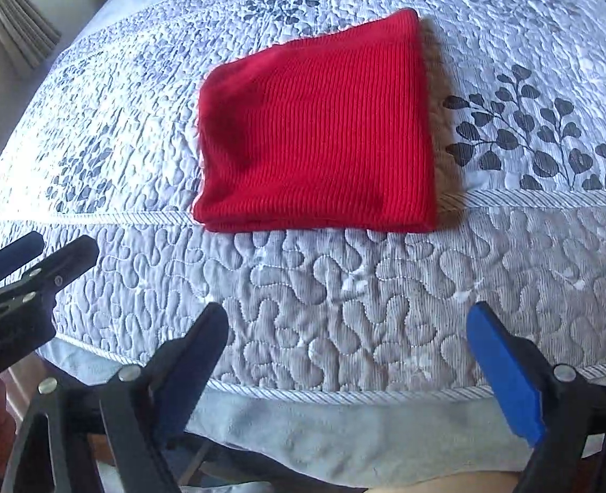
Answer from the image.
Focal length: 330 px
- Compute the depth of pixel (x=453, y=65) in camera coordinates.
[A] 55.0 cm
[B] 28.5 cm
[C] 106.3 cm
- [B] 28.5 cm
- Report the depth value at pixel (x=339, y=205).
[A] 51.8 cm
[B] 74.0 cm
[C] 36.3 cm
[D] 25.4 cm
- [D] 25.4 cm
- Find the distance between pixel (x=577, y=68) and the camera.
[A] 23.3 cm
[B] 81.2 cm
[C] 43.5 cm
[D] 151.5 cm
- [A] 23.3 cm
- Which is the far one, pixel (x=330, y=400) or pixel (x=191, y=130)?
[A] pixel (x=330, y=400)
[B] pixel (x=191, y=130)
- [B] pixel (x=191, y=130)
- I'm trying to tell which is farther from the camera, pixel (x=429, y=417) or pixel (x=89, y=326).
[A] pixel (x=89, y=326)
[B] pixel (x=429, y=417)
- [A] pixel (x=89, y=326)
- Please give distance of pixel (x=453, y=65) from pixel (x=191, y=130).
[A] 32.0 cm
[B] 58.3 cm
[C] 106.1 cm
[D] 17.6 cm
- [A] 32.0 cm
